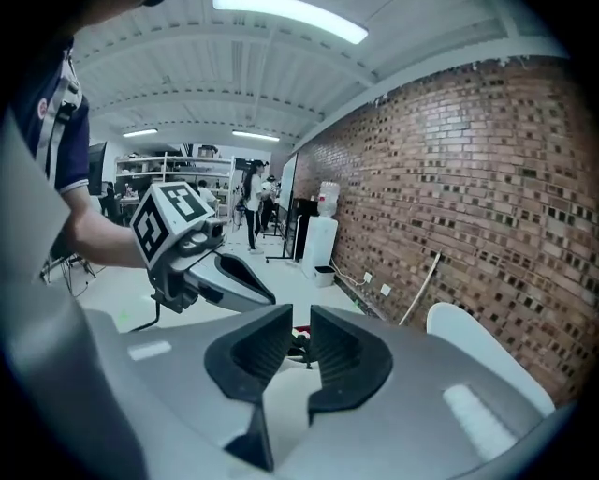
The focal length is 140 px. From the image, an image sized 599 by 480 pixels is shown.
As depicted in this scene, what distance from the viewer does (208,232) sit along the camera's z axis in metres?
0.155

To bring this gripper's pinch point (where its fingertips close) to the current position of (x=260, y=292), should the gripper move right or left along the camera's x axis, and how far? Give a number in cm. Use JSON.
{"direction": "left", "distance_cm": 4.3}

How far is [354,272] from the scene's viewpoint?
159.0cm

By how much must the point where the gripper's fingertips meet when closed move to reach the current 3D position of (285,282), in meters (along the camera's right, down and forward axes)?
(-0.201, 0.531, 1.621)

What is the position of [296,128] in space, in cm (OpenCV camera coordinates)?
(-16.9, -293.2, 332.0)

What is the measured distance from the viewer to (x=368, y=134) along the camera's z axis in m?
1.370

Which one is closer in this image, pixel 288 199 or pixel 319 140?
pixel 288 199

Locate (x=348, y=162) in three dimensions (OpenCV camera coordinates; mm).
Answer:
(622, -992, 1730)

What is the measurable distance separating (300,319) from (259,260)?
120.9 centimetres

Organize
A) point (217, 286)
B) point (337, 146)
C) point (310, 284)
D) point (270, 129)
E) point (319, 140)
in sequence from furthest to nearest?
point (270, 129), point (319, 140), point (337, 146), point (310, 284), point (217, 286)

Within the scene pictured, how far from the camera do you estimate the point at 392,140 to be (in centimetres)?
108.6

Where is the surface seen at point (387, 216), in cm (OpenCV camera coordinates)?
(79.4, -19.0, 120.6)

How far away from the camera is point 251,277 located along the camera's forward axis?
0.182 metres

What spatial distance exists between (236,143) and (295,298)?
15.139ft

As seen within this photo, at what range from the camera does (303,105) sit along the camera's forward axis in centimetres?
220.0

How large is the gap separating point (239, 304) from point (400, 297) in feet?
4.389

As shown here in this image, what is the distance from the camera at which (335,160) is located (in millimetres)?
2024

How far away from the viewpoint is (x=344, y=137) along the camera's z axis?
1.779m

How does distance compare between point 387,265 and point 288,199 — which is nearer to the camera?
point 387,265

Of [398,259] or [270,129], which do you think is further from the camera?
[270,129]

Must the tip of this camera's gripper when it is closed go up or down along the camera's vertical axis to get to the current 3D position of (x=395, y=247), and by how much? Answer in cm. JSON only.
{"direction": "down", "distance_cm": 4.9}

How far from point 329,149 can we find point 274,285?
2.286 meters

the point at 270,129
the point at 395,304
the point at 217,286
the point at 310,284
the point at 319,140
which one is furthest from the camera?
the point at 270,129

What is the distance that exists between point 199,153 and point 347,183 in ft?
12.949

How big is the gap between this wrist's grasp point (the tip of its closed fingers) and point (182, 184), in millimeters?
189

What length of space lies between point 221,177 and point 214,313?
398.9cm

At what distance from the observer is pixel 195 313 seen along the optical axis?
0.978 meters
